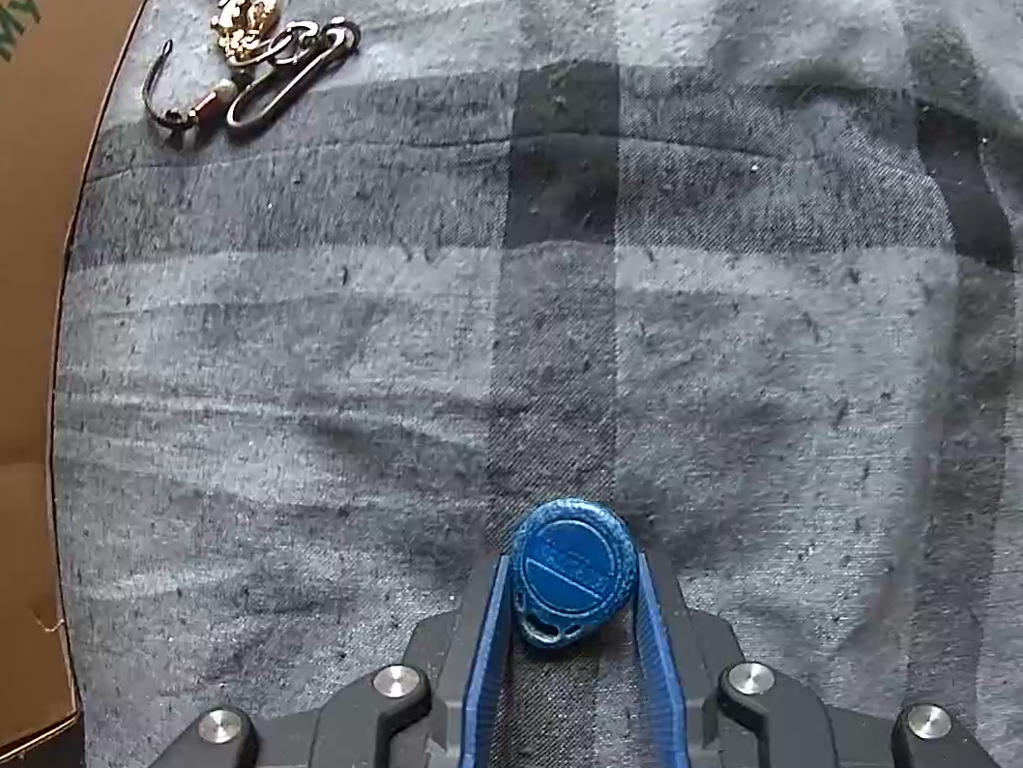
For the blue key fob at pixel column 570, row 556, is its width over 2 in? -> no
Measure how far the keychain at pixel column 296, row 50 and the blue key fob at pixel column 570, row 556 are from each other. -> about 6.6 in
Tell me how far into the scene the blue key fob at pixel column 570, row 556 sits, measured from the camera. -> about 4.5 in
